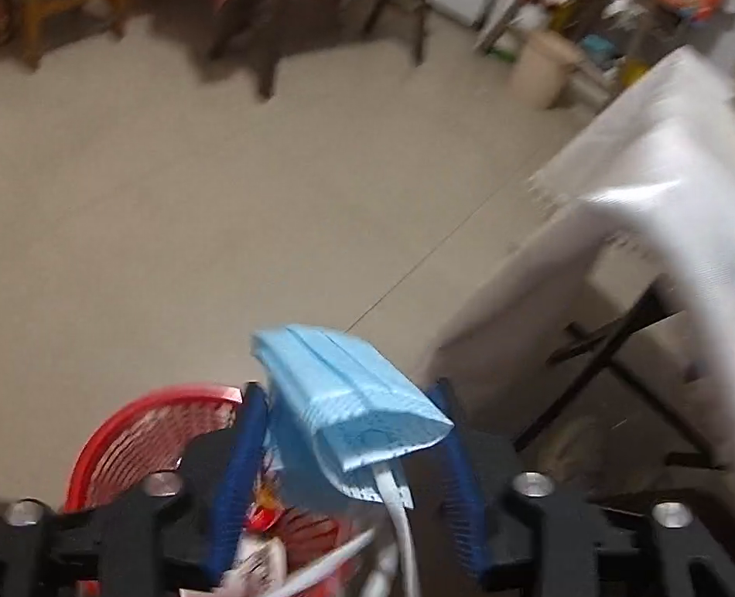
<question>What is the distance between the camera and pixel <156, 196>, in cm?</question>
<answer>Around 99.1 cm.</answer>
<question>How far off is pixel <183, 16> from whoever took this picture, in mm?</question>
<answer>Around 1519 mm.</answer>
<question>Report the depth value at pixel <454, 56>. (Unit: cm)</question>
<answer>Around 193.5 cm.</answer>
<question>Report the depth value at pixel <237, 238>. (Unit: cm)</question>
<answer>Around 99.5 cm.</answer>
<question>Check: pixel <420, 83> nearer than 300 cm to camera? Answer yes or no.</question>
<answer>Yes.</answer>
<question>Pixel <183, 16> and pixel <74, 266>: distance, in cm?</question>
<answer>Around 125.1 cm.</answer>
